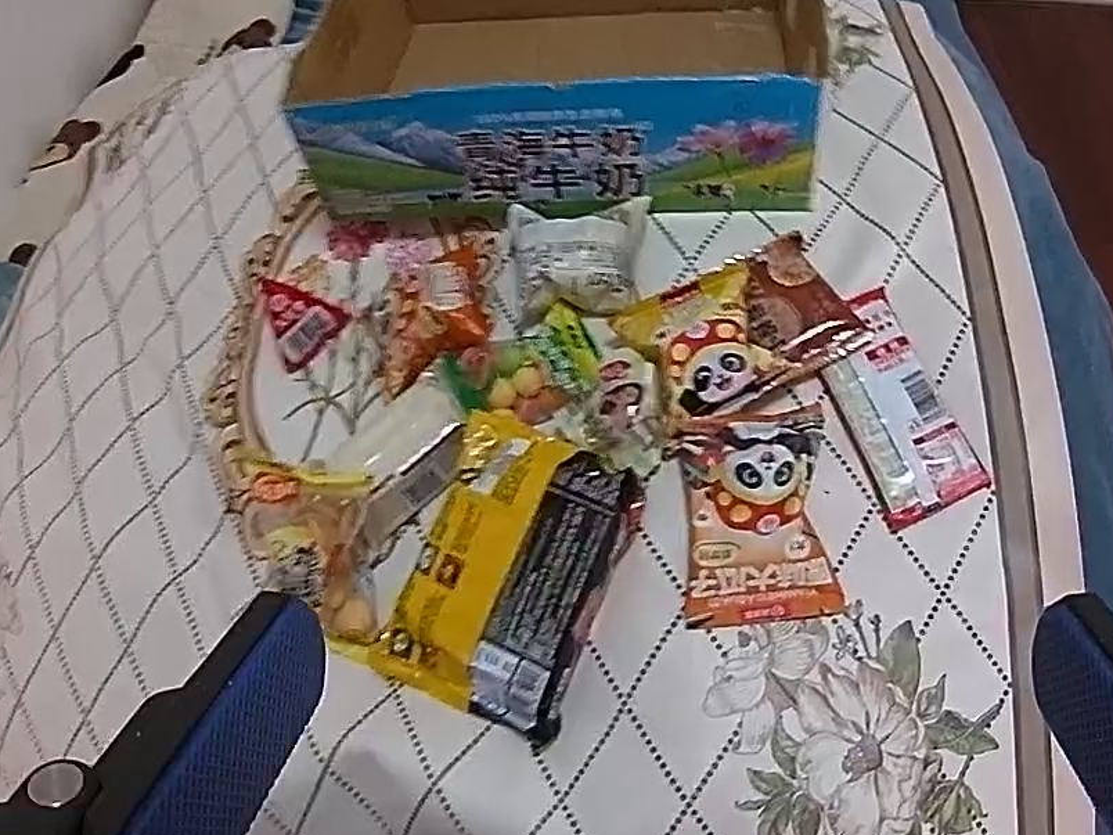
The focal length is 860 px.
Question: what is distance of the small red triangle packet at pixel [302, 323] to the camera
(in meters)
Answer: 0.523

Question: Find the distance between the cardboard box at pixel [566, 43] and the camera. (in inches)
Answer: 25.6

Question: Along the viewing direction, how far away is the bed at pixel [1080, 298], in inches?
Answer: 22.5

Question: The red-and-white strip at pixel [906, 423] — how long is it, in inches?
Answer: 4.4

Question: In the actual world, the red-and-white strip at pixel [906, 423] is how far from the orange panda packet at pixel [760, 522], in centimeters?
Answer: 10.0

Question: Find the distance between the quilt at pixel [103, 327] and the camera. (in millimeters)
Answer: 577

